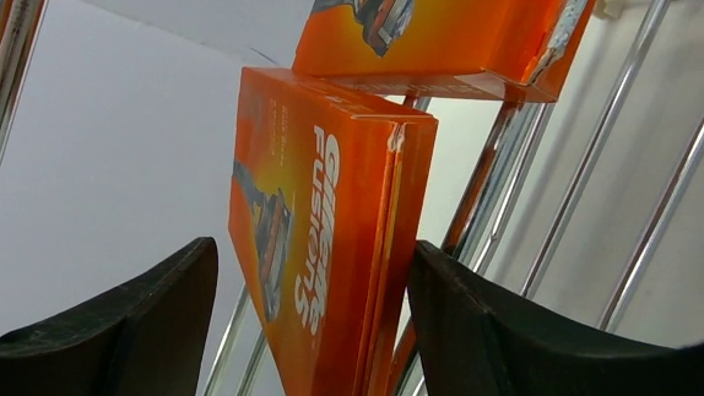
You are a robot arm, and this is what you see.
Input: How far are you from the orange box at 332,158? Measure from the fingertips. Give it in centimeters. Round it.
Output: 3 cm
